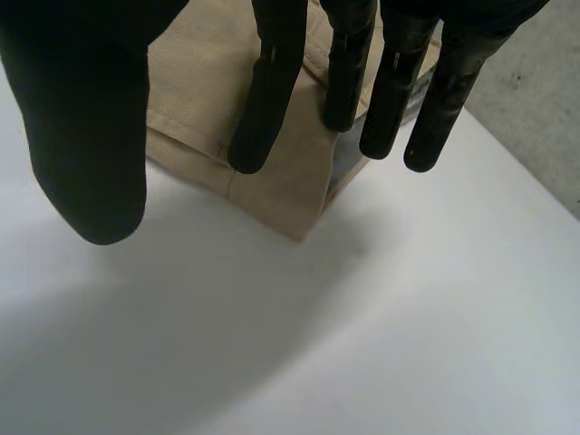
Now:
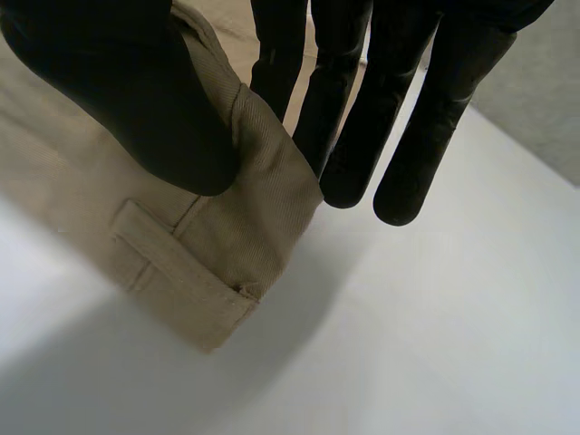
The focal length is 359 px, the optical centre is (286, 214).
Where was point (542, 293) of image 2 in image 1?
[534, 346]
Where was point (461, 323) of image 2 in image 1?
[399, 342]
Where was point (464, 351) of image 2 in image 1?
[389, 375]
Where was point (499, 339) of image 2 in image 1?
[451, 378]
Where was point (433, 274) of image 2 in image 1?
[382, 275]
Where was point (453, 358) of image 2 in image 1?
[368, 379]
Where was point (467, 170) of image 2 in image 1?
[474, 194]
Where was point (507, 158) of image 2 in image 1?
[533, 202]
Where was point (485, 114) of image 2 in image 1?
[518, 157]
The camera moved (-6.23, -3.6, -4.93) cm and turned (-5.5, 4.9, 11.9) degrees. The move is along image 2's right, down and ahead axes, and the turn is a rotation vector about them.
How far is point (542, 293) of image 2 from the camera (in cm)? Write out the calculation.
Same point in image 1: (534, 346)
Lens distortion: small
Without the rotation = (534, 346) rotated by (5.5, -4.9, -11.9) degrees = (503, 256)
Disparity in x = 503 − 542 = -39 px
Pixels from centre = 503 − 286 = 217 px
Depth = (focal length × move right − pixels from centre × move ahead) ÷ disparity = (359 × (-6.23) − 217 × (-4.93)) ÷ (-39) = (-2236.57 − (-1069.81)) ÷ (-39) = -1166.76 ÷ (-39) = 29.9 cm
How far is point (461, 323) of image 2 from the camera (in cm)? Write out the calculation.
Same point in image 1: (399, 342)
Lens distortion: small
Without the rotation = (399, 342) rotated by (5.5, -4.9, -11.9) degrees = (383, 281)
Disparity in x = 383 − 461 = -78 px
Pixels from centre = 383 − 286 = 97 px
Depth = (focal length × move right − pixels from centre × move ahead) ÷ disparity = (359 × (-6.23) − 97 × (-4.93)) ÷ (-78) = (-2236.57 − (-478.21)) ÷ (-78) = -1758.36 ÷ (-78) = 22.5 cm
